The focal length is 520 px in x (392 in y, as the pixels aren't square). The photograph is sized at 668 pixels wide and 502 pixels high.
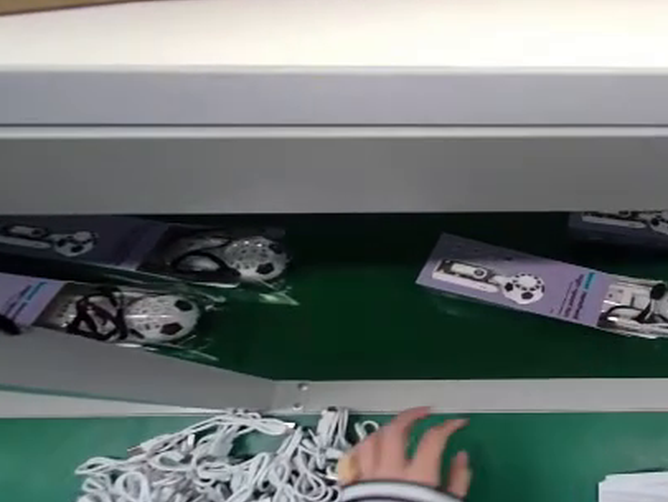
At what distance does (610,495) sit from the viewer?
43.7cm

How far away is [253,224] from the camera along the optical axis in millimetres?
698

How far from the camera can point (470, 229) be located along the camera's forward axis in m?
0.577

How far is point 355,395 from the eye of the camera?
569 mm

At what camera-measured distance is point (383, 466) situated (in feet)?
1.358

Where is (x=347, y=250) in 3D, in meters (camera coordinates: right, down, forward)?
(0.021, -0.002, 0.657)

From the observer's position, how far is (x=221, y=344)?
0.757 meters

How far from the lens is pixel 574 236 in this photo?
52.5cm

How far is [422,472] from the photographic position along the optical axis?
397mm

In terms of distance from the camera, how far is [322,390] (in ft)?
1.929
